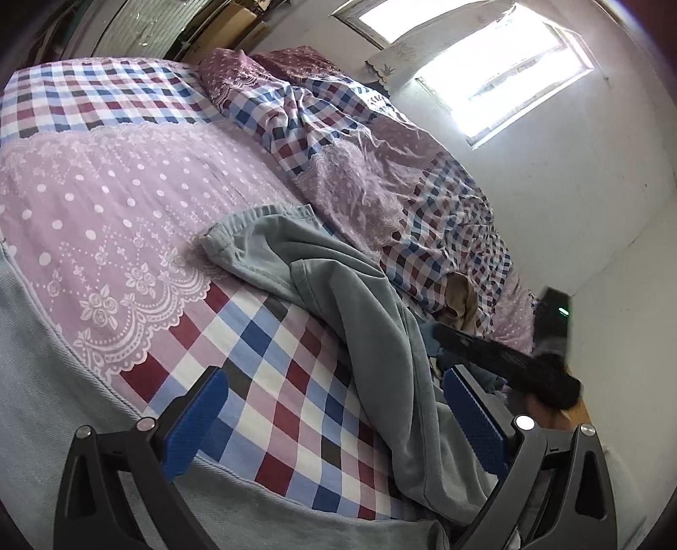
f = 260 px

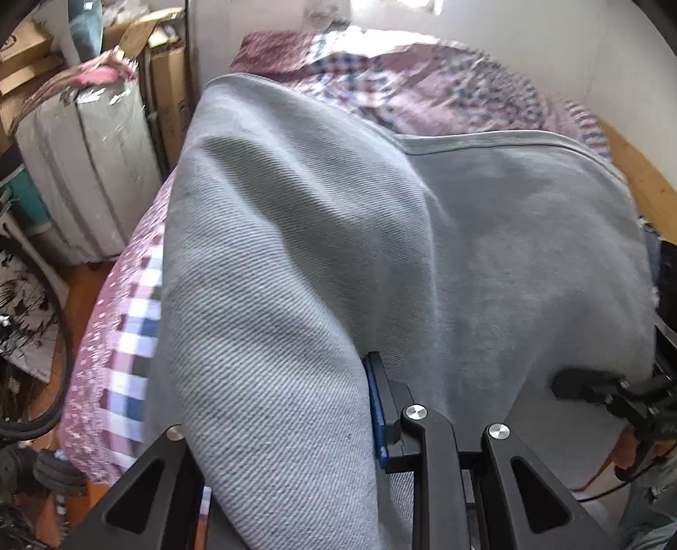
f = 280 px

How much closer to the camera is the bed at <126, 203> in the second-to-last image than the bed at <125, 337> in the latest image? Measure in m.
0.09 meters

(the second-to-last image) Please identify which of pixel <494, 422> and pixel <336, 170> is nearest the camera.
pixel <494, 422>

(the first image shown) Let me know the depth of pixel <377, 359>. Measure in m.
0.25 meters

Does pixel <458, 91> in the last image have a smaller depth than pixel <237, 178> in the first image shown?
no

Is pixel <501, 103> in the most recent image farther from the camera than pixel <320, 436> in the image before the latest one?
yes

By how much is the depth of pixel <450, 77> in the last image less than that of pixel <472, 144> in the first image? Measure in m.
0.24 meters

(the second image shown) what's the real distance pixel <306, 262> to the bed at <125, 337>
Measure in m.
0.29 meters

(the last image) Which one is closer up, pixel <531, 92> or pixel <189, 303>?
pixel <189, 303>

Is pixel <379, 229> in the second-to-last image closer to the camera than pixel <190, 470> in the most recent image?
no

